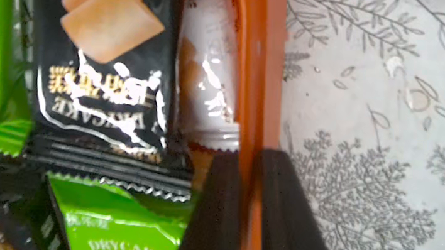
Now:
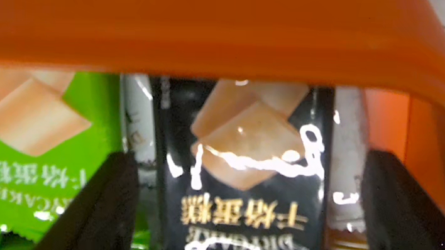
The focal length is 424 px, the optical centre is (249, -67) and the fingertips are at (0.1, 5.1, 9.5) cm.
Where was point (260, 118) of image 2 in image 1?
out of view
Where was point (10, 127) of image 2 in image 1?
out of view
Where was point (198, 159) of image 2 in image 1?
[65, 29]
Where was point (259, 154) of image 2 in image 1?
[117, 29]
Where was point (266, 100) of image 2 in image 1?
out of view
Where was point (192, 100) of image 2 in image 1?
out of view
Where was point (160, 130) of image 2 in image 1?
out of view
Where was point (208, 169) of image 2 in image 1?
[73, 40]
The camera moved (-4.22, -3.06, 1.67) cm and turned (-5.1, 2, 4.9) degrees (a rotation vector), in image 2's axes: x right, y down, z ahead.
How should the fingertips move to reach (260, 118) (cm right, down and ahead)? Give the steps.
In image 1: out of view, so can't triangulate
Depth by eye ~ 9.9 cm
Right of the camera ~ 0.3 cm
Down from the camera ~ 4.0 cm
From the fingertips = (right, down, depth) - fingertips = (0.3, 4.0, 9.9) - (0.1, 5.1, 9.5) = (0.2, -1.1, 0.4) cm
Would closing now pinch that exact spot? maybe
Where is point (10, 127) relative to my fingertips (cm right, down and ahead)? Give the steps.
In image 1: out of view, so can't triangulate
Depth by eye ~ 10.5 cm
Right of the camera ~ -5.9 cm
Down from the camera ~ 4.5 cm
From the fingertips = (right, down, depth) - fingertips = (-5.9, 4.5, 10.5) - (0.1, 5.1, 9.5) = (-6.0, -0.6, 1.0) cm
Would closing now pinch that exact spot? no
